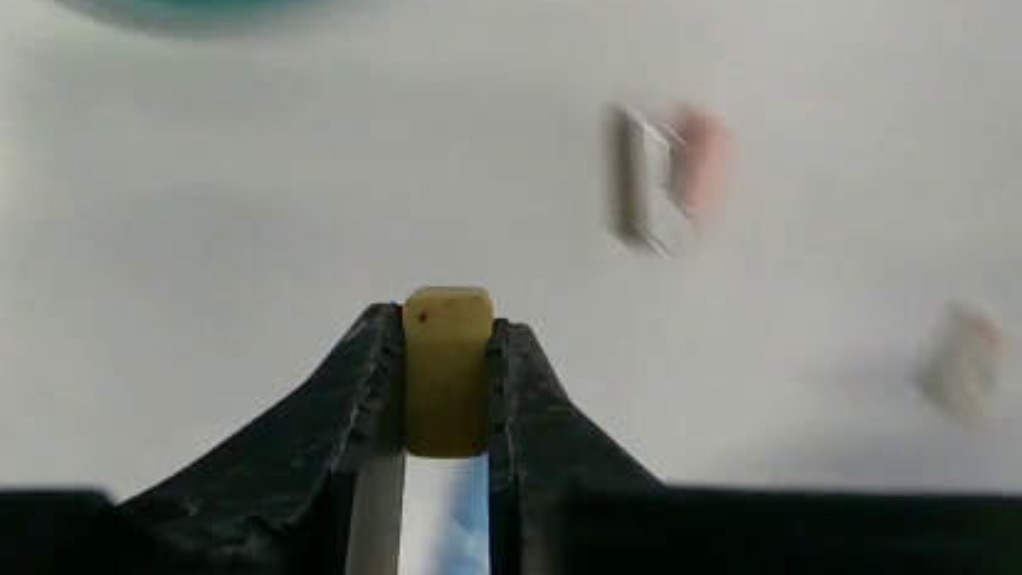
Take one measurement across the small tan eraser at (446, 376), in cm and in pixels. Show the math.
Physical size ≈ 2.4 cm
Opposite edges: (446, 287), (446, 457)
Apparent size = 457 - 287 = 170 px
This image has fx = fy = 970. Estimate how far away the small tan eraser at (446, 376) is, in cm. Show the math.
Depth = focal length · physical size / apparent size = 970 · 2.4 / 170 = 13.7 cm
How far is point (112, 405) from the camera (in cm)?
35.8
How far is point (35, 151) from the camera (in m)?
0.34
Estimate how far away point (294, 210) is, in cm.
38.1
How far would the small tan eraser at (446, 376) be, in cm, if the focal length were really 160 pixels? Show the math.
Depth = focal length · physical size / apparent size = 160 · 2.4 / 170 = 2.3 cm
